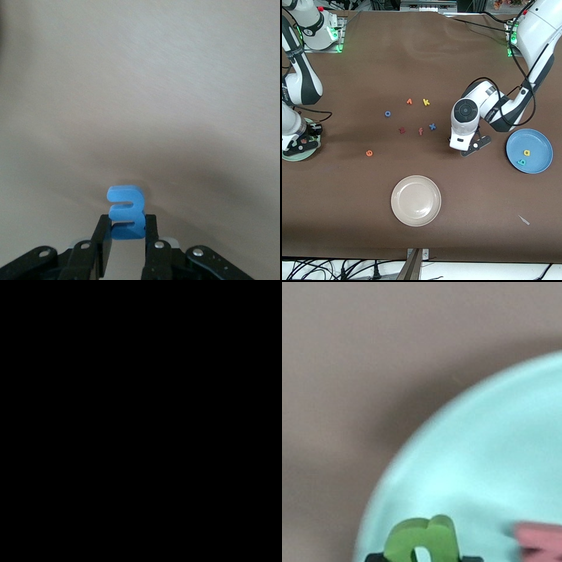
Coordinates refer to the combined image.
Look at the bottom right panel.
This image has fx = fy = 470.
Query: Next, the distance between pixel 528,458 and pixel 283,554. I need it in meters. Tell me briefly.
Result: distance from pixel 528,458 to pixel 283,554 is roughly 0.117 meters
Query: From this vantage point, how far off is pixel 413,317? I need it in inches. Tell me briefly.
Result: Pixel 413,317 appears at a camera distance of 7.3 inches.
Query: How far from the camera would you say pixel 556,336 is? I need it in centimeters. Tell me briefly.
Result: Relative to the camera, pixel 556,336 sits at a depth of 18.5 centimeters.
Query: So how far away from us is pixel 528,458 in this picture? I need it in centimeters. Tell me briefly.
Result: Pixel 528,458 has a depth from the camera of 19.3 centimeters.
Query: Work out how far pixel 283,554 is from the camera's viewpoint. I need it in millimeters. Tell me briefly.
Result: Along the camera's viewing axis, pixel 283,554 is 218 millimeters out.
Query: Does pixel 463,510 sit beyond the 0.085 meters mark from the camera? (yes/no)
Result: yes
